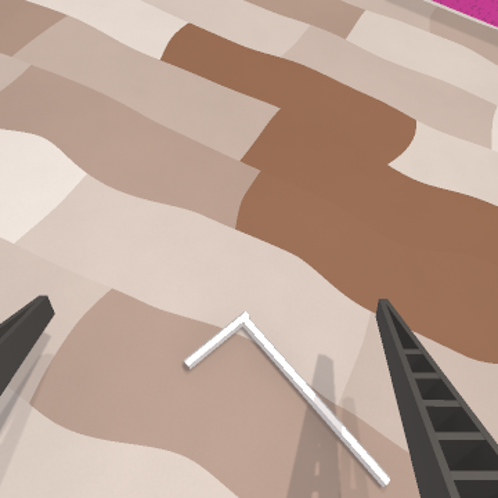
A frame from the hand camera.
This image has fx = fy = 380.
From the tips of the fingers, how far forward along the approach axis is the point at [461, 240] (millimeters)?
about 62 mm
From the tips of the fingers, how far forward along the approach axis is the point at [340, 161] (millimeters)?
about 94 mm
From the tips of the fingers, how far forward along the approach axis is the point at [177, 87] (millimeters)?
about 120 mm
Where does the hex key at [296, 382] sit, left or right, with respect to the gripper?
right
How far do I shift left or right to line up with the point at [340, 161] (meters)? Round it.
right by 0.05 m
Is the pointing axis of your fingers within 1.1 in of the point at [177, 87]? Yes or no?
no
